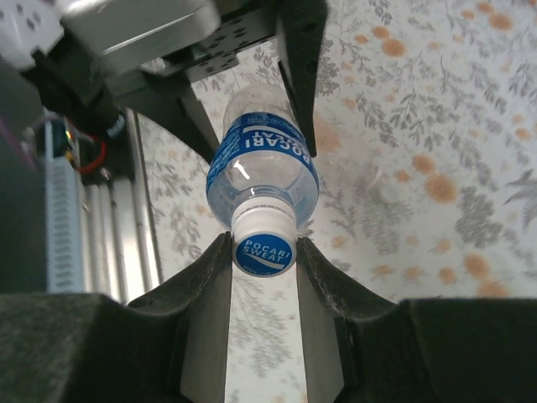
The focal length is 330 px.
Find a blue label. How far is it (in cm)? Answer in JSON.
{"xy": [263, 253], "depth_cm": 11.7}
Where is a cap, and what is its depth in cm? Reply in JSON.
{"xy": [263, 222], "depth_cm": 13.7}
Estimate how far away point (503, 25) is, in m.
0.566
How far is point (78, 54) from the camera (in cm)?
36.6
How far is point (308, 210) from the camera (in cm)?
17.8
